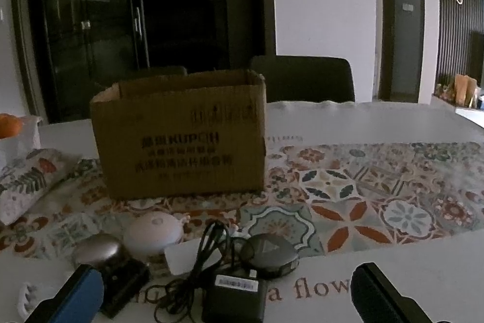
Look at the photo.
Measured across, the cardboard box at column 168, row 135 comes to 22 centimetres.
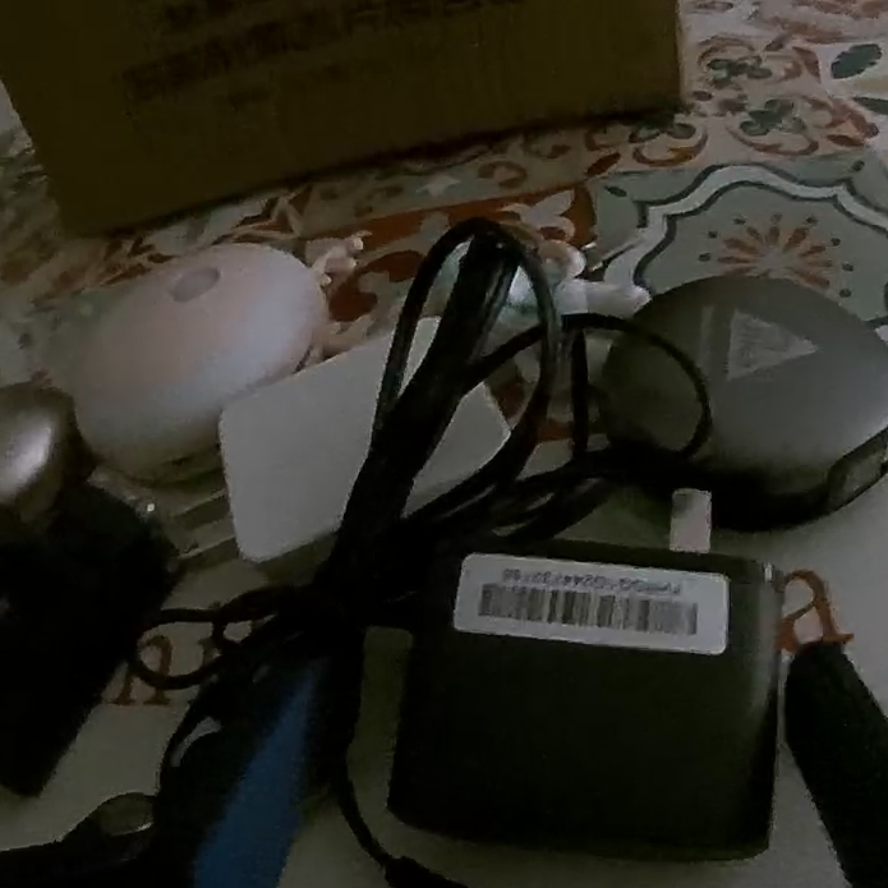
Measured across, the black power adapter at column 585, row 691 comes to 5 centimetres.
